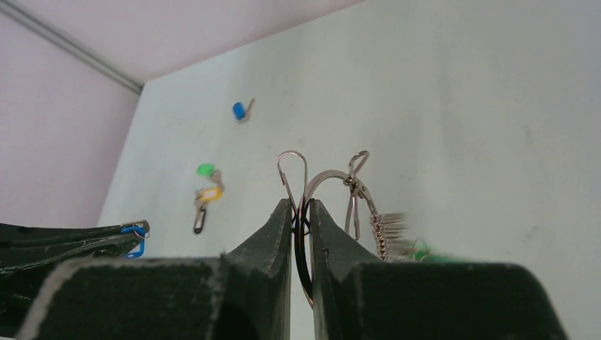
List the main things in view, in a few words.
Keys, black gripper fingers, curved metal pieces, pale surface
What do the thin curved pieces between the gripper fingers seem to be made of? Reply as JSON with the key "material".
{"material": "metal"}
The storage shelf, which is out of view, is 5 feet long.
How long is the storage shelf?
The storage shelf is 5 feet long.
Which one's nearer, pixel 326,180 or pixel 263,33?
Pixel 326,180 and pixel 263,33 differ in depth, and the closer of them is pixel 326,180.
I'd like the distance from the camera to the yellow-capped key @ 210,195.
The range from the camera to the yellow-capped key @ 210,195 is 56.2 cm.
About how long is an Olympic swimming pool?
An Olympic swimming pool is 50 metres long.
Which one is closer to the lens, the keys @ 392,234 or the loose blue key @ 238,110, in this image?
Looking at the keys @ 392,234 and the loose blue key @ 238,110, what sits nearer the lens is the keys.
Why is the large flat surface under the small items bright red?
The surface isn't red; it is a pale white or grey.
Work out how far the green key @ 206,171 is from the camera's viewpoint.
The green key @ 206,171 has a depth from the camera of 59.2 cm.
